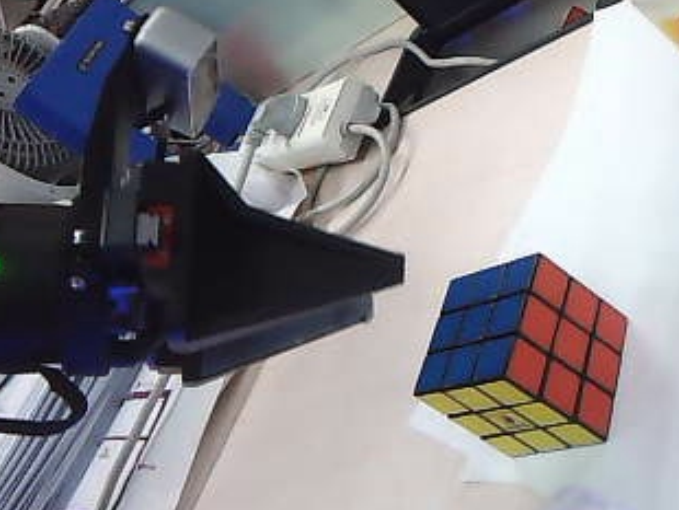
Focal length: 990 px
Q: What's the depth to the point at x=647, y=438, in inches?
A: Estimated at 14.8 in.
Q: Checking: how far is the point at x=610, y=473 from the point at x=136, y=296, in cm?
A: About 18.8 cm apart.
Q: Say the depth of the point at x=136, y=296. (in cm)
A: Depth: 36.0 cm.
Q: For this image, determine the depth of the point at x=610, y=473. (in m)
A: Depth: 0.383 m.
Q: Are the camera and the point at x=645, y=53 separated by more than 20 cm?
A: yes
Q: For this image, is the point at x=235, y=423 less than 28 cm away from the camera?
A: no
